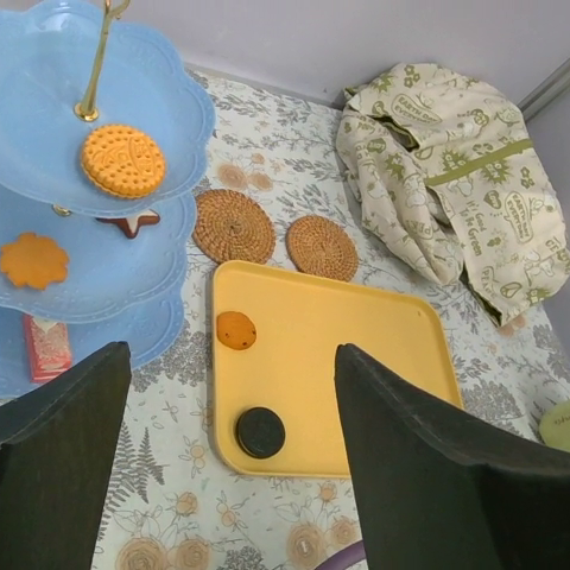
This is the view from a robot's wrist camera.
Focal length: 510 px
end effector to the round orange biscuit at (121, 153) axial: 6.5 inches
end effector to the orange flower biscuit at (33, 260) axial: 6.0 inches
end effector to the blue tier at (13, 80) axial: 7.9 inches
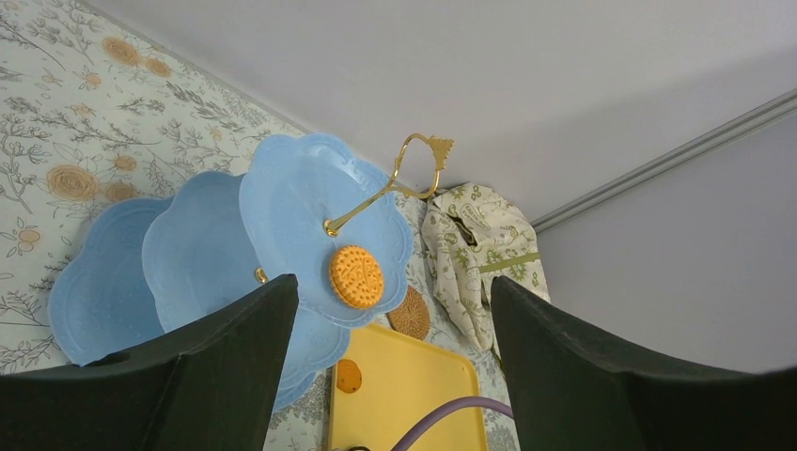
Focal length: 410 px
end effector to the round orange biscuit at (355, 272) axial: 3.3 inches
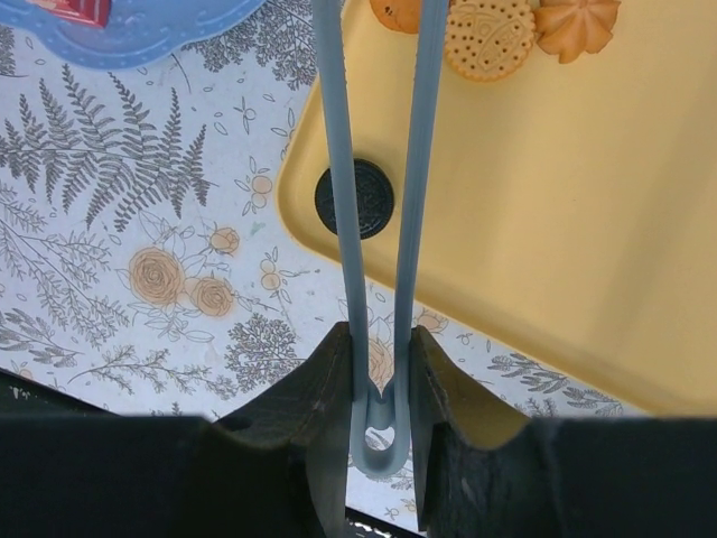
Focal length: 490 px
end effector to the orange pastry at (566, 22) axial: 6.9 inches
